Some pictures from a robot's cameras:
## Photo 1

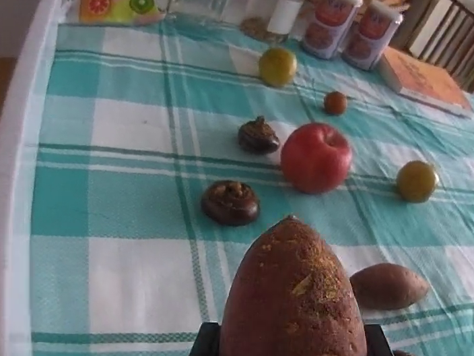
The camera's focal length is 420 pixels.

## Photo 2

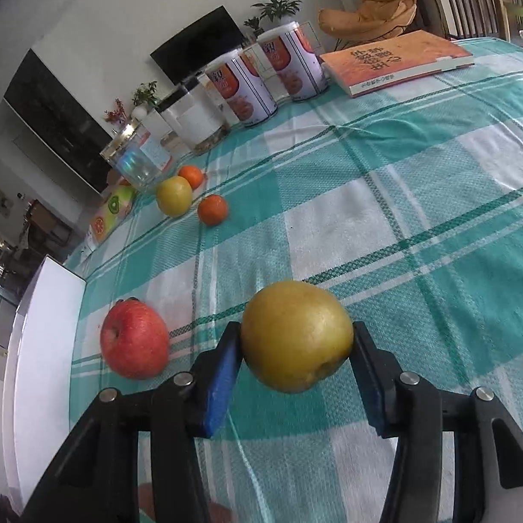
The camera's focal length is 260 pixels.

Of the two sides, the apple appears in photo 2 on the left.
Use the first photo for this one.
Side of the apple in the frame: right.
